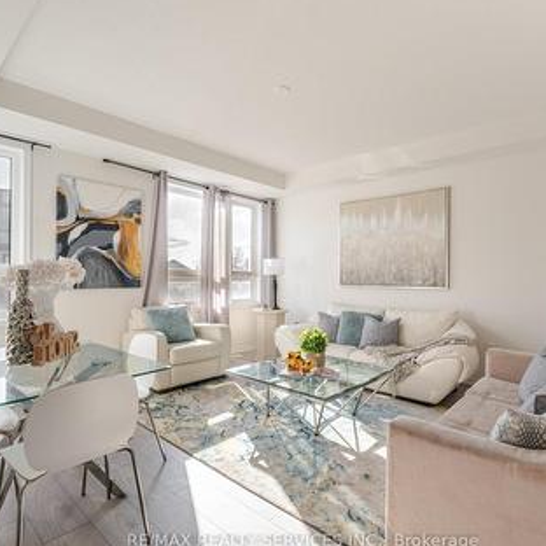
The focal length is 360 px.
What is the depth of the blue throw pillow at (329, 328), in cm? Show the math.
Edge pixels: (329, 312), (329, 342)
True size ~ 34.7 cm
Size in the image = 342 - 312 = 30 px
Distance from the camera = focal length * true size / size in the image = 360 * 34.7 / 30 = 416.4 cm
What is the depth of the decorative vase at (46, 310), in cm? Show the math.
Edge pixels: (54, 286), (54, 326)
True size ~ 23.7 cm
Size in the image = 326 - 286 = 40 px
Distance from the camera = focal length * true size / size in the image = 360 * 23.7 / 40 = 213.3 cm
